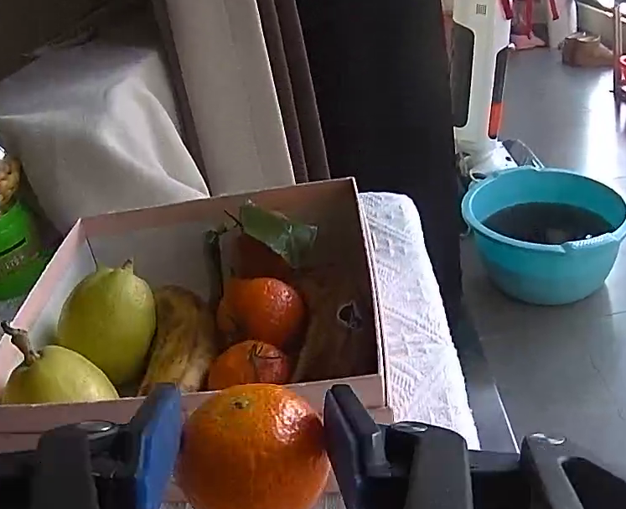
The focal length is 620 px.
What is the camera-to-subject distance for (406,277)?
0.42m

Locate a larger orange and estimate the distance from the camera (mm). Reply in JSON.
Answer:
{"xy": [253, 455], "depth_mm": 123}

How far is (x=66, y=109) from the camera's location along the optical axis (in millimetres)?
494

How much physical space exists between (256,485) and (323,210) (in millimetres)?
305

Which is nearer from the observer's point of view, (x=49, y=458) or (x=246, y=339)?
(x=49, y=458)

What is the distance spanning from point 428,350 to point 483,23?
1251 mm

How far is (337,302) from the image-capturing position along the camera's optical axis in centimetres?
34.5

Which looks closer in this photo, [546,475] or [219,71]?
[546,475]

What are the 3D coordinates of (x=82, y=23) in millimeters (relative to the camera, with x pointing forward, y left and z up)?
(880, 353, 361)

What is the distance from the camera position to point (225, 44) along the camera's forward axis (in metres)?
0.63

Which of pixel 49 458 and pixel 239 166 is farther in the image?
pixel 239 166

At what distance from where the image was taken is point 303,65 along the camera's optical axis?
687mm

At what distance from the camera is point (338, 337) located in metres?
0.32

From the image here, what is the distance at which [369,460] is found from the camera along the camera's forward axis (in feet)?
0.33

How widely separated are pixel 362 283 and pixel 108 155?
23.6 cm

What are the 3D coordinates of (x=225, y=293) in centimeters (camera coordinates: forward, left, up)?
(35.7, 5.0, -2.2)

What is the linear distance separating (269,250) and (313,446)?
0.24m

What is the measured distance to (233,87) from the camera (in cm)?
65.3
